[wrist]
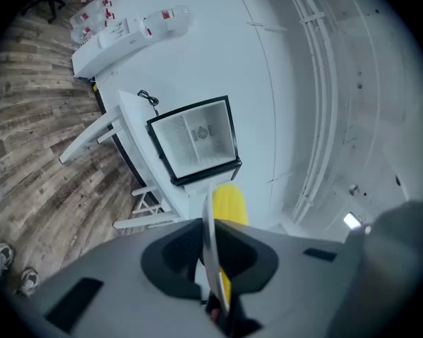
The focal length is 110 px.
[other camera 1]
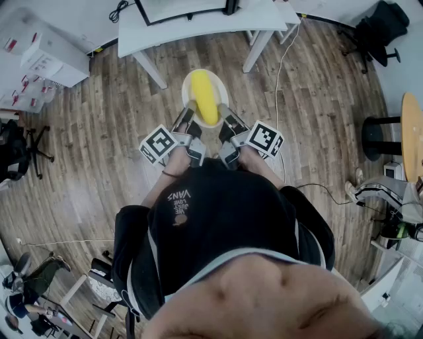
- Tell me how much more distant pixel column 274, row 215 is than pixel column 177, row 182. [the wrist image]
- Just about 204 cm.
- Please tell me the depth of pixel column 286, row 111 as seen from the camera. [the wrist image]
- The camera is 127 cm from pixel column 286, row 111.
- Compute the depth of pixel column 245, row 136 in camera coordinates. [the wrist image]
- The depth is 135 cm.
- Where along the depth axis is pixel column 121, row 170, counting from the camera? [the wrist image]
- I'd say 105 cm.
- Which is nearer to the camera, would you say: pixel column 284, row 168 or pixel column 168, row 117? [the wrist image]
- That's pixel column 168, row 117.
